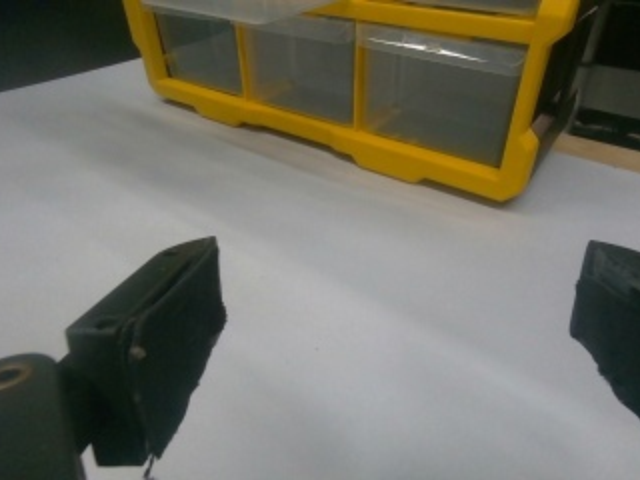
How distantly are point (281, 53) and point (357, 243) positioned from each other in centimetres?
18.4

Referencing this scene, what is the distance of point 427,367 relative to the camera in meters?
0.197

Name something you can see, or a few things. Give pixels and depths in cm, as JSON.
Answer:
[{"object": "yellow organizer", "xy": [431, 165], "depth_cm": 30.7}]

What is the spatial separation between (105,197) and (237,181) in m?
0.094

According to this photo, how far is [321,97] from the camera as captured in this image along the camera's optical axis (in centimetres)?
35.5

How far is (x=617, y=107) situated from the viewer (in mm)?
1408

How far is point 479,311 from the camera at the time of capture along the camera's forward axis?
22.2 centimetres

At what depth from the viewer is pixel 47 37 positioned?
53.8 centimetres

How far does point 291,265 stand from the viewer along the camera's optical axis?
259 mm

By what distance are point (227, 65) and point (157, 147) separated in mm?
99

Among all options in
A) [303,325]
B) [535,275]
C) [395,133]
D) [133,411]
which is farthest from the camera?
[395,133]

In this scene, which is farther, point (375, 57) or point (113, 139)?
point (113, 139)

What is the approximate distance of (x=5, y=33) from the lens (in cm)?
50.8

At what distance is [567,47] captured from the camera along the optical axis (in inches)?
10.58

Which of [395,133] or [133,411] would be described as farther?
[395,133]

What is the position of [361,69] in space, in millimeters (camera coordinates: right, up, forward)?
(30, 125, 316)

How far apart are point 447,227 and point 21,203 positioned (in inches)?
11.81

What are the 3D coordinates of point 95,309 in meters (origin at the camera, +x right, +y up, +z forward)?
(-0.035, -0.011, 0.071)
